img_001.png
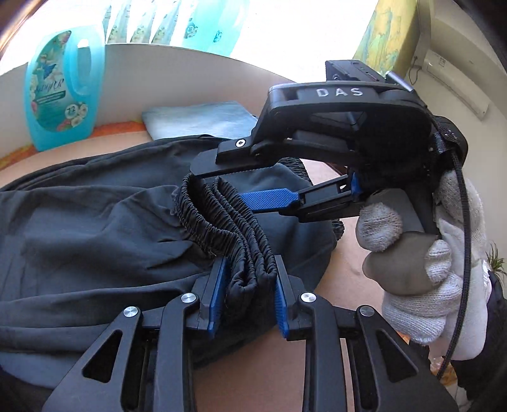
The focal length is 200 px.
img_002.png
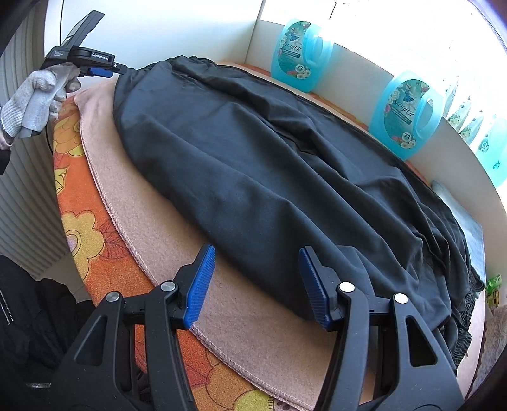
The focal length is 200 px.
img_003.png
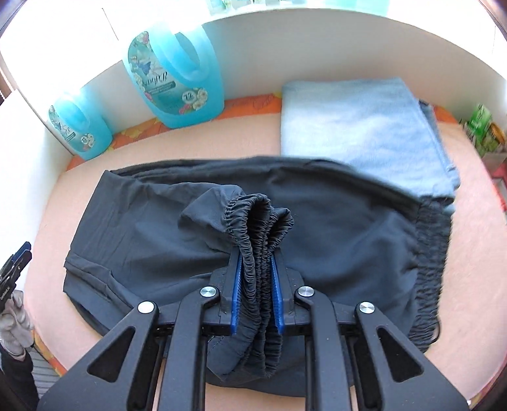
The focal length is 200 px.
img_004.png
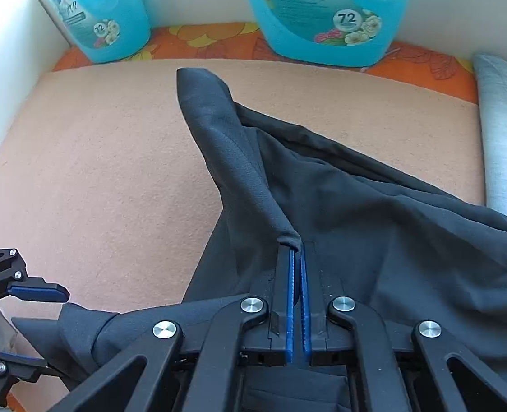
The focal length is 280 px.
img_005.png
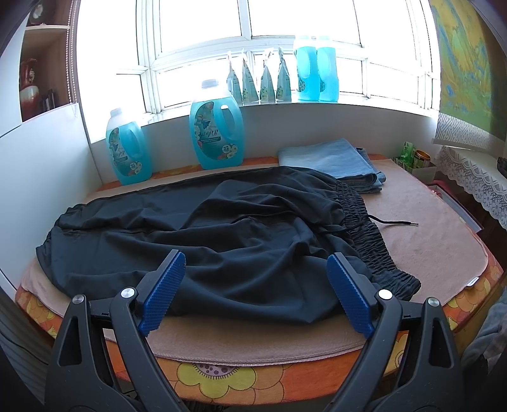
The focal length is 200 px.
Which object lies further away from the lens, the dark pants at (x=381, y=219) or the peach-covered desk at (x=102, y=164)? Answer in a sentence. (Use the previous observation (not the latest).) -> Out of the dark pants at (x=381, y=219) and the peach-covered desk at (x=102, y=164), the one further from the camera is the peach-covered desk.
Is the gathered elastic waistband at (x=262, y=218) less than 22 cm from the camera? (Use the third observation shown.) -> Yes.
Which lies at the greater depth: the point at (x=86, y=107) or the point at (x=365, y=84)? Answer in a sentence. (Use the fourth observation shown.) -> Of the point at (x=86, y=107) and the point at (x=365, y=84), the one with the larger depth is the point at (x=86, y=107).
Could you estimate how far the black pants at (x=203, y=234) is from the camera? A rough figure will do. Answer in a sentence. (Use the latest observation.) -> The black pants at (x=203, y=234) appears at a camera distance of 31 cm.
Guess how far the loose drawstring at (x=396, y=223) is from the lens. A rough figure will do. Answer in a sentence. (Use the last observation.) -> The estimated depth of the loose drawstring at (x=396, y=223) from the camera is 33 cm.
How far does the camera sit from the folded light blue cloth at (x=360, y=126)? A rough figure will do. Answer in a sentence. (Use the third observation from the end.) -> Measured from the camera, the folded light blue cloth at (x=360, y=126) is 23 cm away.
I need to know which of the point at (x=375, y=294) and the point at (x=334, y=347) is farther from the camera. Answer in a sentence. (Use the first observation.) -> Of the point at (x=375, y=294) and the point at (x=334, y=347), the one sitting further away is the point at (x=375, y=294).
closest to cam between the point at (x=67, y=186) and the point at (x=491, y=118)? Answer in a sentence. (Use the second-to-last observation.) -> In the depth comparison of the point at (x=67, y=186) and the point at (x=491, y=118), the closer one is the point at (x=491, y=118).
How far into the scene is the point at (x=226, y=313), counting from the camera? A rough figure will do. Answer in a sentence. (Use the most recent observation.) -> The distance between the lens and the point at (x=226, y=313) is 19 cm.
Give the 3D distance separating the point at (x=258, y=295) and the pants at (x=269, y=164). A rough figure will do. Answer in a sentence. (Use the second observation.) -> Between the point at (x=258, y=295) and the pants at (x=269, y=164), the distance is 14 cm.
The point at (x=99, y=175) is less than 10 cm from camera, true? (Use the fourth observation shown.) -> No.
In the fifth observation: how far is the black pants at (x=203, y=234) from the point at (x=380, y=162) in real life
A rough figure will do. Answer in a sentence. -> The segment joining the point at (x=380, y=162) and the black pants at (x=203, y=234) has a length of 69 cm.
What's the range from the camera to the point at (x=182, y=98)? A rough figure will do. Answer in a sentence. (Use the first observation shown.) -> The point at (x=182, y=98) has a depth from the camera of 36 cm.
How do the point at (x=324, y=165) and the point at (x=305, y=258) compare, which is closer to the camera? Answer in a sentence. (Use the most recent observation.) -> Measured from the camera, the closer of the point at (x=324, y=165) and the point at (x=305, y=258) is the point at (x=305, y=258).
